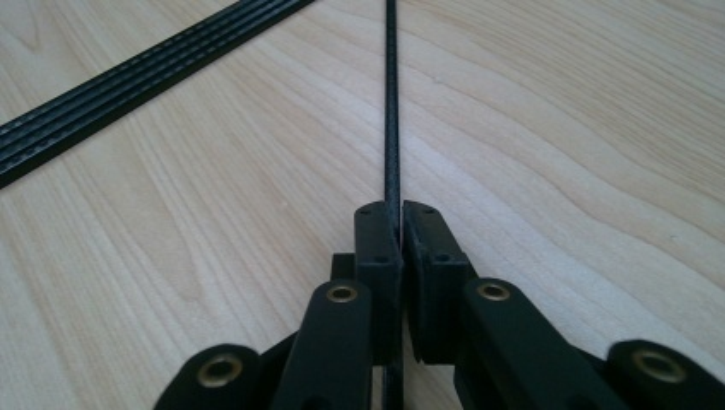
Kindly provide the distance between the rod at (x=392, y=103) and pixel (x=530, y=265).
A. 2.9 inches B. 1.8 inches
A
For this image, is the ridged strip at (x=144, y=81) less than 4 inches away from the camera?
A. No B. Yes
A
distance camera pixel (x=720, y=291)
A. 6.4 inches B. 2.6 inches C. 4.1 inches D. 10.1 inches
C
